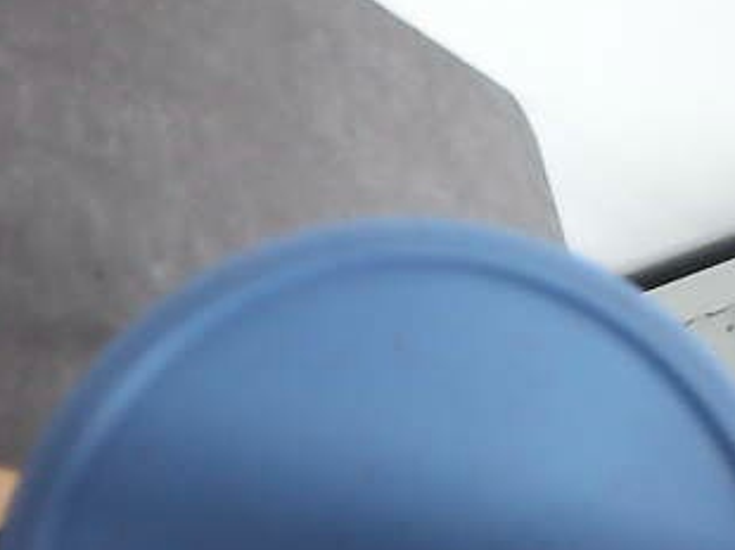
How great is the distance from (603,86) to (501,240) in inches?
40.63

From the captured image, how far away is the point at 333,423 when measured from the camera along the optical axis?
79 millimetres

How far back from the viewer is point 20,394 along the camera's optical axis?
0.433 meters

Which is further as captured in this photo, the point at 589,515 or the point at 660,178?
the point at 660,178

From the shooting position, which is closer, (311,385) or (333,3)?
(311,385)

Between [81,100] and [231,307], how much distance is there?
47.3 centimetres

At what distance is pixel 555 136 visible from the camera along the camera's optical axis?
1.150m

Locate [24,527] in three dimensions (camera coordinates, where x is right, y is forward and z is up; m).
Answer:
(-0.024, 0.077, -0.018)

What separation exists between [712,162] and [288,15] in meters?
0.731

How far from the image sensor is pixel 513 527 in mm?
78

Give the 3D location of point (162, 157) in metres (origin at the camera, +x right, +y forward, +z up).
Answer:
(-0.107, 0.563, 0.061)

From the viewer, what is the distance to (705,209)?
1430 mm

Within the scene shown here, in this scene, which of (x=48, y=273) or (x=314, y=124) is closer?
(x=48, y=273)

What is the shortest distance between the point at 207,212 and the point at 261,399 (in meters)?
0.508

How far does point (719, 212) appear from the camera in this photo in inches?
57.01

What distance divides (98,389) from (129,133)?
0.486 metres

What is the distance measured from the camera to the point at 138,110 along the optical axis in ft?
1.838

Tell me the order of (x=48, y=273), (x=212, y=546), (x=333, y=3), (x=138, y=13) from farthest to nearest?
(x=333, y=3)
(x=138, y=13)
(x=48, y=273)
(x=212, y=546)

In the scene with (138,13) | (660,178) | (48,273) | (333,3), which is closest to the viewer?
(48,273)

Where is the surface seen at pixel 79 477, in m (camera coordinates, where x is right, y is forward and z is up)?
(-0.020, 0.077, -0.014)

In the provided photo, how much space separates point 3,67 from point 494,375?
18.06 inches

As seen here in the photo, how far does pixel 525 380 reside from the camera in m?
0.081

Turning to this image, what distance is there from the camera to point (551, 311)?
0.082 meters
